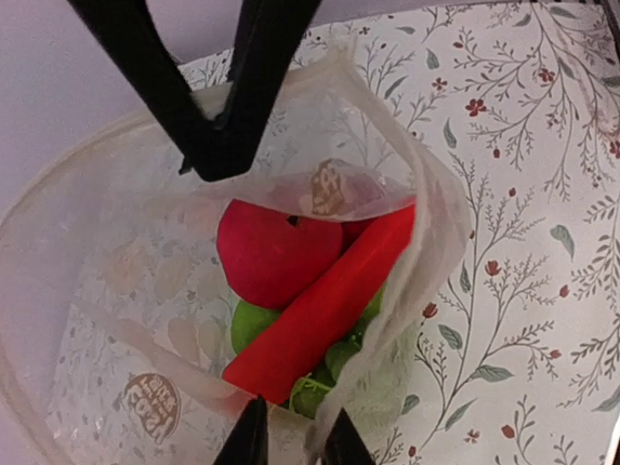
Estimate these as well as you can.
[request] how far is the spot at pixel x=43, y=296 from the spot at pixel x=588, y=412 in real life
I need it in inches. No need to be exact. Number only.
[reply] 27
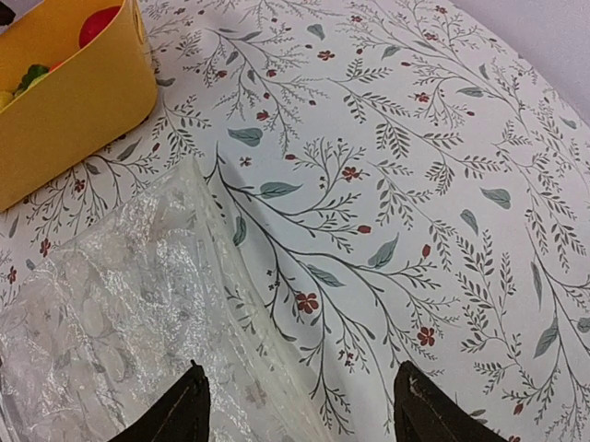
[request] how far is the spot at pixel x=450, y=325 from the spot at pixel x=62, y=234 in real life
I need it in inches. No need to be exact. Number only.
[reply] 14
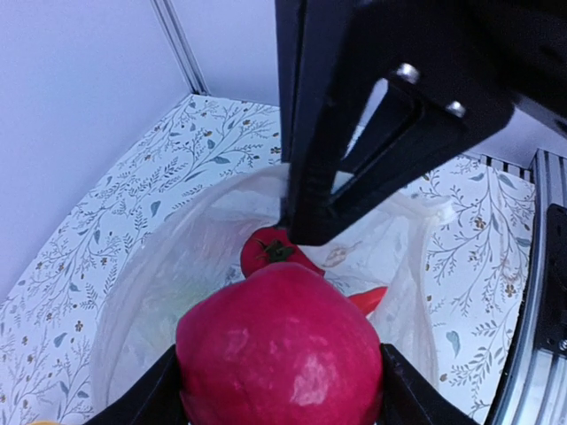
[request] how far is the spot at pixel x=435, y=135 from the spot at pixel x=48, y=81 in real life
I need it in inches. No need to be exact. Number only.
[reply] 23
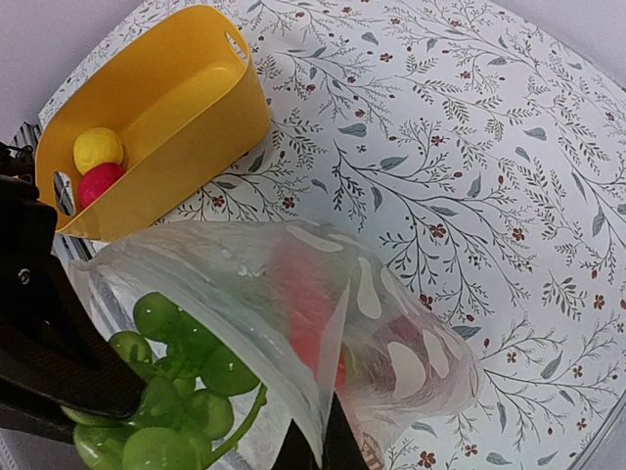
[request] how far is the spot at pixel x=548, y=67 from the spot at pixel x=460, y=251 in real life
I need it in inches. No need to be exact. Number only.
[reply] 12
